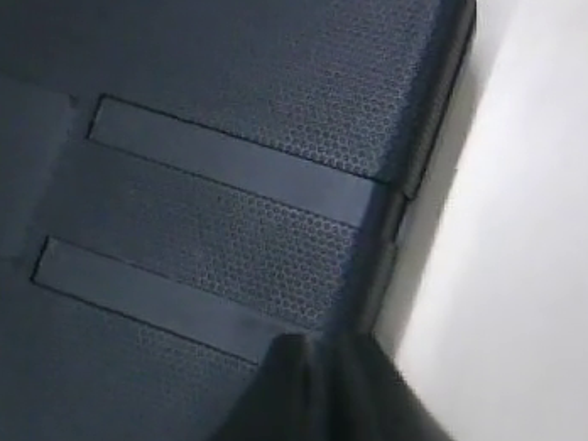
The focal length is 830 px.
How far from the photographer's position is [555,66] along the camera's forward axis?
239 mm

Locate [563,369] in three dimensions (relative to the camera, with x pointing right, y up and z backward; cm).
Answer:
(7.5, -4.1, -22.9)

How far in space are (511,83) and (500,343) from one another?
7.6cm

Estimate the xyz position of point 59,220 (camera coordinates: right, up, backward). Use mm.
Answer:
(-55, 0, -201)

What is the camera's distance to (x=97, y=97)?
20.4 cm

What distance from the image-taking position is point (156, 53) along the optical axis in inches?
7.95

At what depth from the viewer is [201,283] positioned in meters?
0.192

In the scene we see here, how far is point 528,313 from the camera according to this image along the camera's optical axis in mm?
233

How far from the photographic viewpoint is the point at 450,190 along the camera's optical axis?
24.1cm

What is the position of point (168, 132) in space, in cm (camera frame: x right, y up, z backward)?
(-3.0, 2.1, -19.8)

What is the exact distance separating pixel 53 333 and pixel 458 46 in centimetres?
11.6

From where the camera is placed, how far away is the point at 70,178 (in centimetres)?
20.2

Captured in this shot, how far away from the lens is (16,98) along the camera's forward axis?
20.8cm

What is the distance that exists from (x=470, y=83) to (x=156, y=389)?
126mm

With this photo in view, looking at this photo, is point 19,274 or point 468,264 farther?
point 468,264

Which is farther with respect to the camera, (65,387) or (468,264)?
(468,264)

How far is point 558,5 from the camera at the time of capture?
24.1cm

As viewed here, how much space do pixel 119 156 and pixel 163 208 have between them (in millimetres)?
17

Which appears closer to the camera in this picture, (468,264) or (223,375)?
(223,375)

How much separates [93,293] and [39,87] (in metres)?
0.053

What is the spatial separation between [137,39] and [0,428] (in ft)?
0.316
